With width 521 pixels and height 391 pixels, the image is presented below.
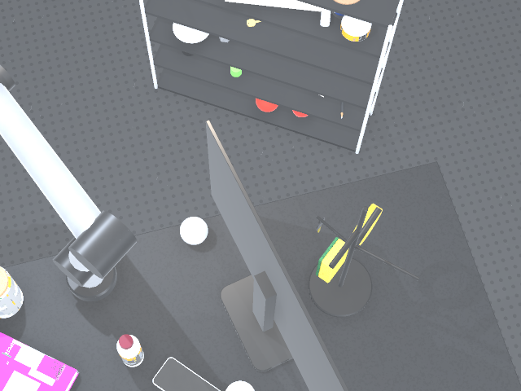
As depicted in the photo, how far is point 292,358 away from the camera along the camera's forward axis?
7.005 ft

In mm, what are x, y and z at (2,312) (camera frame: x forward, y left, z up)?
(2118, 583, -263)

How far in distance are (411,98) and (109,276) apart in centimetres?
152.8

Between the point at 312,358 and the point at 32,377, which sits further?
the point at 32,377

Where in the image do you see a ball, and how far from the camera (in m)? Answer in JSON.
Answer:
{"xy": [194, 230], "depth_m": 2.188}

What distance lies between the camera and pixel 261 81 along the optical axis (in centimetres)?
313.0

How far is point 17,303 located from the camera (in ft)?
7.02

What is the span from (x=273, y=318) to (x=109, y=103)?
144.6 cm

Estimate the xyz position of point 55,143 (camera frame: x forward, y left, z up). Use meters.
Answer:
(3.214, 0.700, 0.177)

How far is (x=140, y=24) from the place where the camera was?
3401 millimetres

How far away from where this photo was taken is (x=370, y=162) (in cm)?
320.8

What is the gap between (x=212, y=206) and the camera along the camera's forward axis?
3.14m

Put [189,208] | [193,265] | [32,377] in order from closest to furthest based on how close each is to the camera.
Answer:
[32,377] → [193,265] → [189,208]

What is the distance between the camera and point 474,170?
10.510ft

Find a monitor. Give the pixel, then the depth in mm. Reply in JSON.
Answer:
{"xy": [276, 296], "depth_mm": 1928}

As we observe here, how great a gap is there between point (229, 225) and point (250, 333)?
0.830 ft

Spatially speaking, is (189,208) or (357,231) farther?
(189,208)

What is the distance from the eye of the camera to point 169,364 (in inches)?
83.63

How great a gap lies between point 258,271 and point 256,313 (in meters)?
0.14
